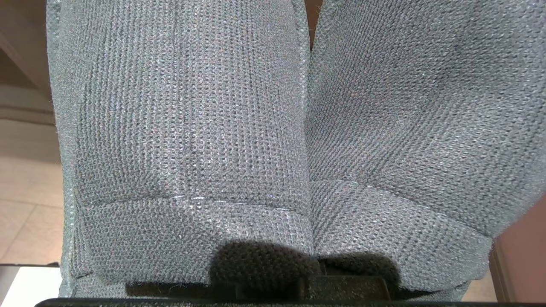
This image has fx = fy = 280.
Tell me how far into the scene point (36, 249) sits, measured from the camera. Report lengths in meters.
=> Roughly 0.660 m.
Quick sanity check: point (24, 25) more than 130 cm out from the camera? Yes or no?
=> No.
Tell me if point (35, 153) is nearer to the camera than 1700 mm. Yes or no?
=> Yes.
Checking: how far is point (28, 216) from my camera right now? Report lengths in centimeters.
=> Roughly 70.1 cm.
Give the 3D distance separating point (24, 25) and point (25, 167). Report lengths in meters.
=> Roughly 0.388 m.
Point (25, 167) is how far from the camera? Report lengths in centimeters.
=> Roughly 77.1 cm.
